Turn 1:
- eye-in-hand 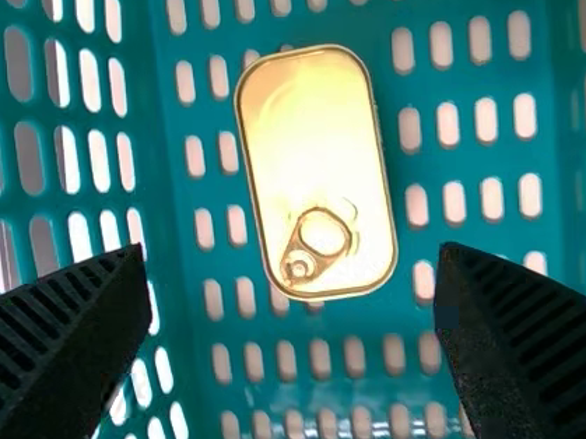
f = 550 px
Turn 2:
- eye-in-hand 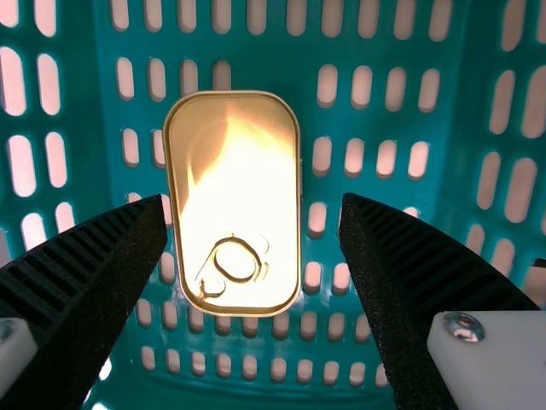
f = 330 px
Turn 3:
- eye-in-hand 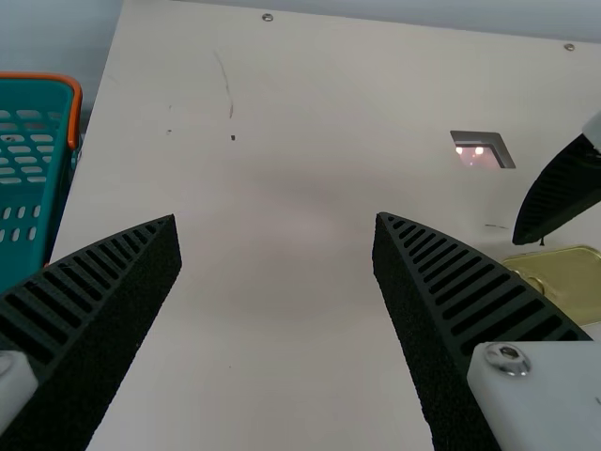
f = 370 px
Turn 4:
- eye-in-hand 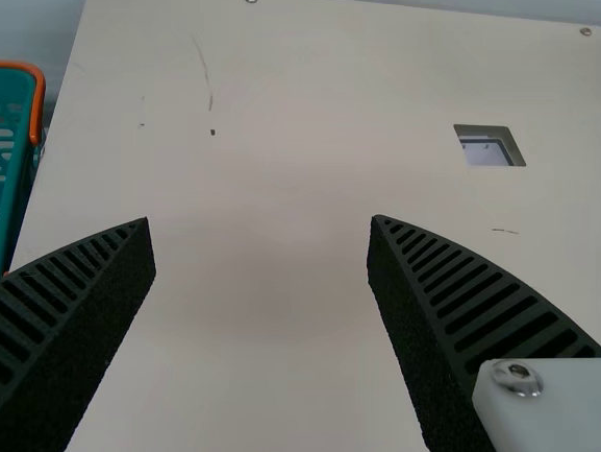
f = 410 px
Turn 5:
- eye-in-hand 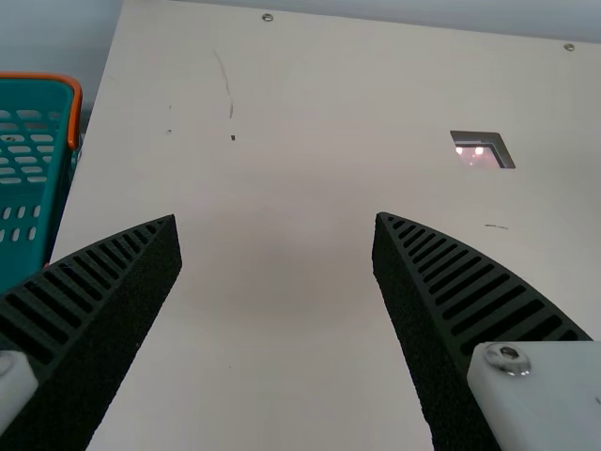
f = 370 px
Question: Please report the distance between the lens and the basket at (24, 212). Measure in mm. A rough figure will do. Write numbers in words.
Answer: Three hundred ninety-eight millimetres

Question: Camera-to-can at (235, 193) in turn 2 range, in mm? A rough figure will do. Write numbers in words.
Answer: One hundred forty-six millimetres

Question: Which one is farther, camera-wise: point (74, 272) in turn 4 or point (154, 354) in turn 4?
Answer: Point (154, 354) in turn 4

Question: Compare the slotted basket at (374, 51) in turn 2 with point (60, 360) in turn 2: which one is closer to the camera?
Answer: Point (60, 360) in turn 2

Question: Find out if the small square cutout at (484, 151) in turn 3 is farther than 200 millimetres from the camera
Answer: Yes

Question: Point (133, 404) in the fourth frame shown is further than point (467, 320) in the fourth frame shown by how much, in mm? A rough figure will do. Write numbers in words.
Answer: One hundred forty millimetres

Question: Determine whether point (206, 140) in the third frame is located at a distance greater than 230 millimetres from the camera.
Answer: Yes

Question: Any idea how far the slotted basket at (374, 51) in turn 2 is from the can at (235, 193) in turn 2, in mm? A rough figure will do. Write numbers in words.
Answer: One hundred five millimetres

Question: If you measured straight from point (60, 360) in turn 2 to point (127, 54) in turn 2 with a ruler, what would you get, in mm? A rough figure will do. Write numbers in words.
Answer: One hundred fifty-seven millimetres

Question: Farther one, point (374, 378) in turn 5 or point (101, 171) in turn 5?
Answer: Point (101, 171) in turn 5

